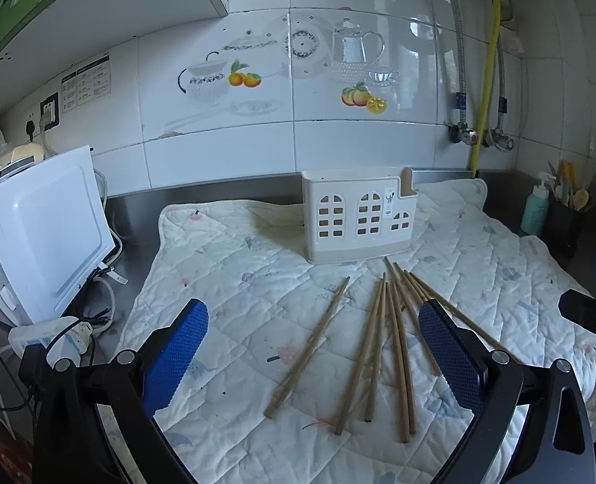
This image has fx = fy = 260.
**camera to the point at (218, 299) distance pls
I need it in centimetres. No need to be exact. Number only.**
36

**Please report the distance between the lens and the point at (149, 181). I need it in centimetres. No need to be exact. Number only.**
51

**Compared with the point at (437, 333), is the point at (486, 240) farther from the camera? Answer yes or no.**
yes

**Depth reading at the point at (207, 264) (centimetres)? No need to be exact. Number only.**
44

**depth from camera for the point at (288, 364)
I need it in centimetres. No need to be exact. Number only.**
26

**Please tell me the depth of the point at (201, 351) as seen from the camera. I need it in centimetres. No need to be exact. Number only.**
28

